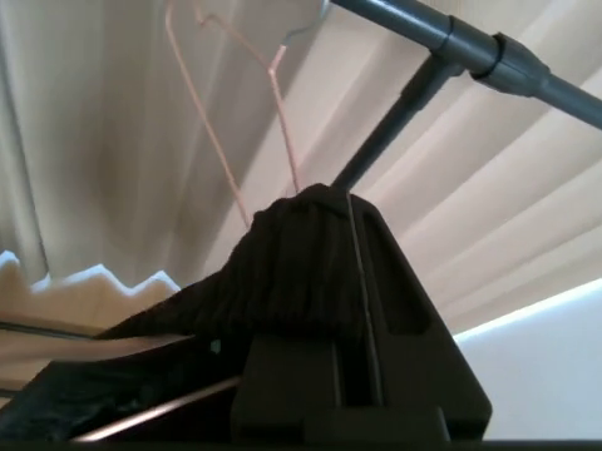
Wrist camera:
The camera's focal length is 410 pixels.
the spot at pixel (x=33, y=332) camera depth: 44.7 in
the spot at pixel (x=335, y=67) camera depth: 24.6 in
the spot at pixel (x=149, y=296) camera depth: 52.1 in
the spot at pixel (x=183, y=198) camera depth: 38.4 in
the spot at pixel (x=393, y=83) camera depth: 25.3 in
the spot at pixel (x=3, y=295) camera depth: 45.5 in
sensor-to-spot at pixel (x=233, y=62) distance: 24.5 in
